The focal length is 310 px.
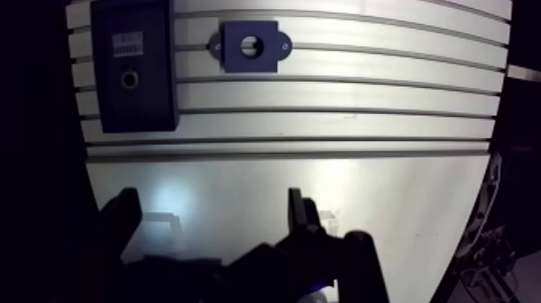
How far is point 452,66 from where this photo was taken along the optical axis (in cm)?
45.7

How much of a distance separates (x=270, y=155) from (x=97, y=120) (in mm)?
302

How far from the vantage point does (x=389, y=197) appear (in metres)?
0.55

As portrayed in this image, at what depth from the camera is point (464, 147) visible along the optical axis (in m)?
0.53

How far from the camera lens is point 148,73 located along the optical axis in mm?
431

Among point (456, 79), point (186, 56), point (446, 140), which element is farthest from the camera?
point (446, 140)

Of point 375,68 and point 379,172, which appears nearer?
point 375,68

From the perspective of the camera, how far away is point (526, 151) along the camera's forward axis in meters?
1.65

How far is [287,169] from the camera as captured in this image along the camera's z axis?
1.694 feet

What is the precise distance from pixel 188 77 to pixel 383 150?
0.35 m

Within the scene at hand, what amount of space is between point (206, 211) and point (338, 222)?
0.24m

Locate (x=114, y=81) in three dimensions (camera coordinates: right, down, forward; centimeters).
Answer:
(-23.9, -12.2, 43.1)

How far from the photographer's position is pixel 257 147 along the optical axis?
0.51 meters

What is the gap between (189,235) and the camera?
0.56 meters

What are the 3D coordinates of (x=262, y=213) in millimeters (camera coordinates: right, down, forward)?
(-9, 97, 551)

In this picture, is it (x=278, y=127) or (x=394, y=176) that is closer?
(x=278, y=127)

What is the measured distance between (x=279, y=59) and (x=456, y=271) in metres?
2.20

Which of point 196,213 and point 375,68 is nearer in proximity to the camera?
point 375,68

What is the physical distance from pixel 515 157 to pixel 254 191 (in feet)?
6.91

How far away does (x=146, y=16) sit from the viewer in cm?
39.2

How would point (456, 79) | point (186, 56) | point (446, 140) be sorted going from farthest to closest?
point (446, 140) > point (456, 79) > point (186, 56)

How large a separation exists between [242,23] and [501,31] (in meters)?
0.49

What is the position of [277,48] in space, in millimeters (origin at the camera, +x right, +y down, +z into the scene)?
(14, -155, 412)
